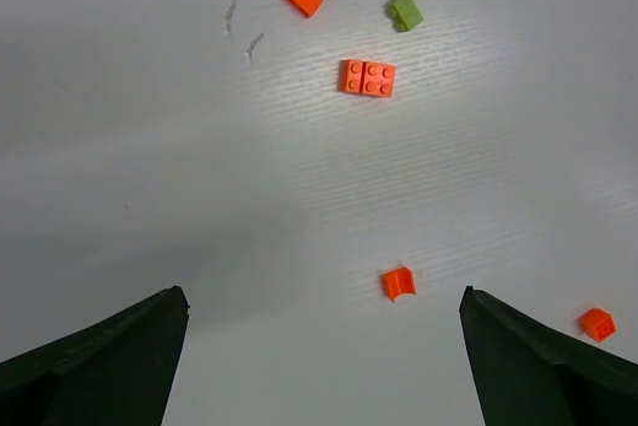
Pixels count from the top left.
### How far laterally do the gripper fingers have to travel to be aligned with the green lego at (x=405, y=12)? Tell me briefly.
Roughly 4.0 centimeters to the right.

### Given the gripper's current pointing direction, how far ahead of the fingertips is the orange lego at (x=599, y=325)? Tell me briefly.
The orange lego at (x=599, y=325): 8.6 centimeters.

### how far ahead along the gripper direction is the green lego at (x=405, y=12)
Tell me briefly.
About 16.1 centimeters, forward only.

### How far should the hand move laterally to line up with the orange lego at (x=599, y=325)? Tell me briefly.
Should be 18.7 centimeters to the right.

